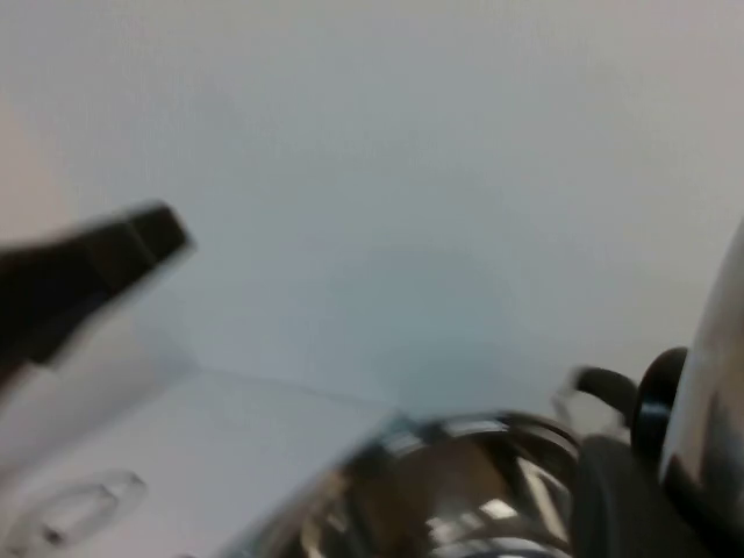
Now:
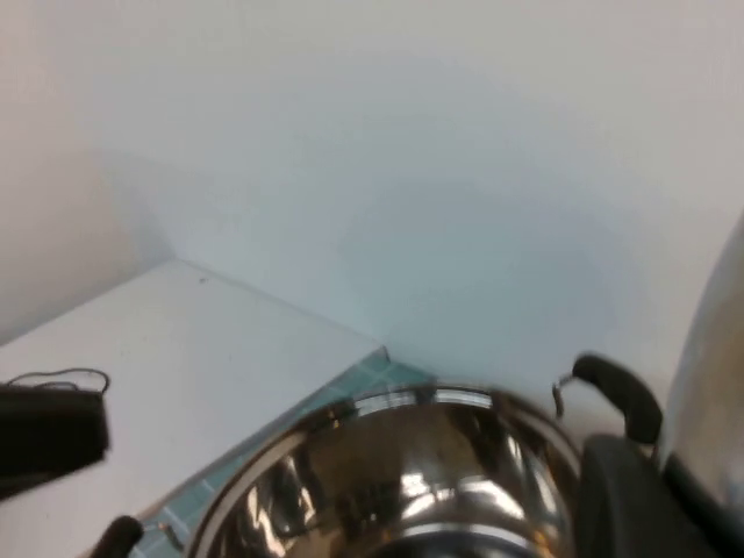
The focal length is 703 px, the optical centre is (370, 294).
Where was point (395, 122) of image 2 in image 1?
[388, 205]
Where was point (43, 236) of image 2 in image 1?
[76, 362]
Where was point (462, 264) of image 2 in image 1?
[465, 318]
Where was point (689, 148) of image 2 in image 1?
[633, 185]
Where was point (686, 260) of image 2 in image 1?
[652, 279]
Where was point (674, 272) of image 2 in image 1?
[645, 290]
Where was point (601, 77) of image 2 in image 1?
[551, 141]
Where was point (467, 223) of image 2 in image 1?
[464, 281]
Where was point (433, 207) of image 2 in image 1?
[431, 272]
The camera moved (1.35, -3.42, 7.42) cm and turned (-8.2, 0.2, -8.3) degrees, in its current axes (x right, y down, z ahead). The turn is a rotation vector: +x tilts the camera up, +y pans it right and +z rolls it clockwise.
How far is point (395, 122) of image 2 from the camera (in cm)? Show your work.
Same point in image 1: (388, 205)
Lens distortion: small
With the camera's turn undone = (388, 205) rotated by (8.2, -0.2, 8.3) degrees = (406, 104)
Shift in y = 104 - 122 = -18 px
Pixels from centre = 104 - 294 = -190 px
Depth = (focal length * move down - pixels from centre * move ahead) / shift = (703 * (-3.42) - (-190) * 7.42) / (-18) = (-2404.26 - (-1409.8)) / (-18) = -994.46 / (-18) = 55.2 cm
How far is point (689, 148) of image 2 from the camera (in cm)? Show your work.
Same point in image 1: (633, 185)
Lens distortion: small
With the camera's turn undone = (633, 185) rotated by (8.2, -0.2, 8.3) degrees = (659, 120)
Shift in x = 659 - 689 = -30 px
Pixels from centre = 659 - 370 = 289 px
Depth = (focal length * move right - pixels from centre * move ahead) / shift = (703 * 1.35 - 289 * 7.42) / (-30) = (949.05 - 2144.38) / (-30) = -1195.33 / (-30) = 39.8 cm
